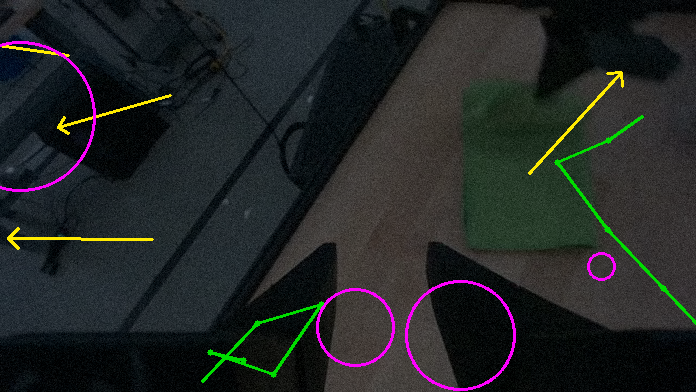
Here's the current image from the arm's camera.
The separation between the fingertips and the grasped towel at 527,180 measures 40.4 cm.
